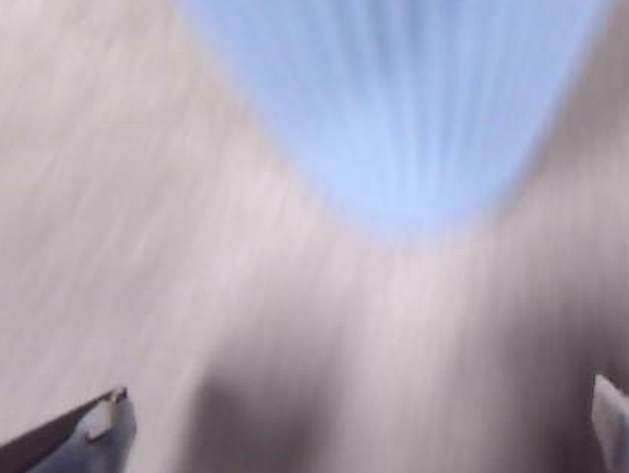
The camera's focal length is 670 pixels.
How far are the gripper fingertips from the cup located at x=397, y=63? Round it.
3 inches from the fingertips.

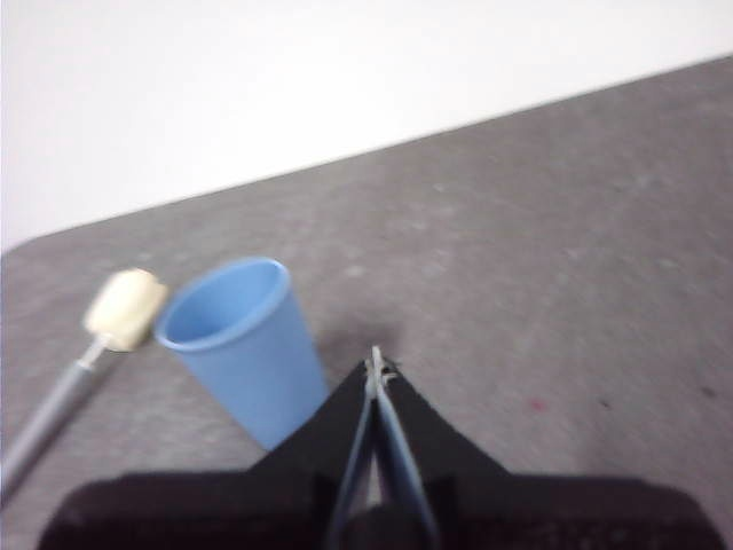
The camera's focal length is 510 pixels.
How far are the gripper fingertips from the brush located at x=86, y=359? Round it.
17 inches from the fingertips.

